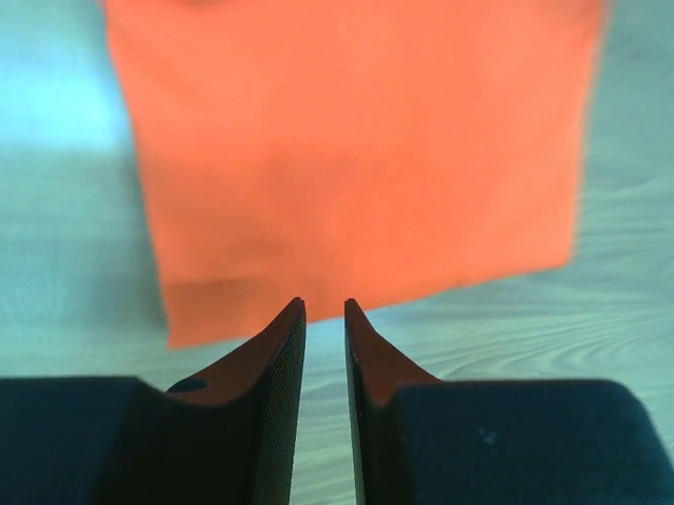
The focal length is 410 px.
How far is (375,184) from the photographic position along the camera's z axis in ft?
0.68

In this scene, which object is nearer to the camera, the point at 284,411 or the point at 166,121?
the point at 284,411

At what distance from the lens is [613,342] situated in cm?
32.3

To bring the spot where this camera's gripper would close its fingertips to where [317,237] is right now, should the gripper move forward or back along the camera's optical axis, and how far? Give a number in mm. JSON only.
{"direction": "forward", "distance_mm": 52}

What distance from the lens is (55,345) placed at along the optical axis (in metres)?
0.17

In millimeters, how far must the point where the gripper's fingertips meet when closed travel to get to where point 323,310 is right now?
63

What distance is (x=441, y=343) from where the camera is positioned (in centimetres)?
25.0

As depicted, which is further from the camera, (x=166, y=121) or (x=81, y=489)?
(x=166, y=121)

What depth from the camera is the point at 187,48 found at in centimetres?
16.0

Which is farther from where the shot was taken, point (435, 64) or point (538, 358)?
point (538, 358)

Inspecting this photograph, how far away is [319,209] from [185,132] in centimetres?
6.8

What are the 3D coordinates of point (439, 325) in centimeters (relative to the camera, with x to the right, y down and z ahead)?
(6.0, 4.0, 24.6)

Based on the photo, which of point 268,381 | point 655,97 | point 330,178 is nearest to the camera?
point 268,381

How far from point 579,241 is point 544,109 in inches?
3.95

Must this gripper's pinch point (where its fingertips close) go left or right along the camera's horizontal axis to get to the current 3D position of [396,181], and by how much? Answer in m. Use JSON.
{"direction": "right", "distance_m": 0.035}

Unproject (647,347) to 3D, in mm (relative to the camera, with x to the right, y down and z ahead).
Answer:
(259, 75, 344)

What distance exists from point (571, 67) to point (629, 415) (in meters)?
0.26

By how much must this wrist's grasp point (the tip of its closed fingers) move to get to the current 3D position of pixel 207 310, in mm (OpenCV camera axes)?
(-54, 8, 38)

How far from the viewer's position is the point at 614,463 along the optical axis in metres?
0.03

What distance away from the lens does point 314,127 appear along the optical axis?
0.616 ft

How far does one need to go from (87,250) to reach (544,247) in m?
0.25

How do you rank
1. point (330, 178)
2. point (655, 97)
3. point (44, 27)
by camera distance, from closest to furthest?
point (44, 27) < point (330, 178) < point (655, 97)

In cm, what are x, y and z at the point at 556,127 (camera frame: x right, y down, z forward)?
(12.7, -7.7, 23.9)

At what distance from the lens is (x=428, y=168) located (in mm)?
213

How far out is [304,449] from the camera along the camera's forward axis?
22.7 cm

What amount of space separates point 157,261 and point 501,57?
0.636ft

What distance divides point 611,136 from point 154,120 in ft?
0.91
